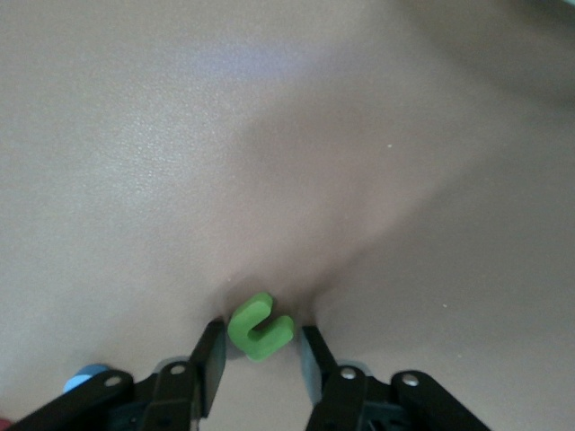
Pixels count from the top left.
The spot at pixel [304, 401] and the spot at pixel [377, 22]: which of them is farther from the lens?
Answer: The spot at pixel [304, 401]
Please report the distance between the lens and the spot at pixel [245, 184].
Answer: 13.7 cm
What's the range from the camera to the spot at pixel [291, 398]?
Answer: 16.2 cm
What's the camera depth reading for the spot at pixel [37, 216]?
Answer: 14.7 cm
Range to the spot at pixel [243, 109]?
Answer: 13.0 cm
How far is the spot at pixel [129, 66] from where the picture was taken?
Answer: 12.9 cm
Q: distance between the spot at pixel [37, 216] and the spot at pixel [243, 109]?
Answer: 10.0 cm
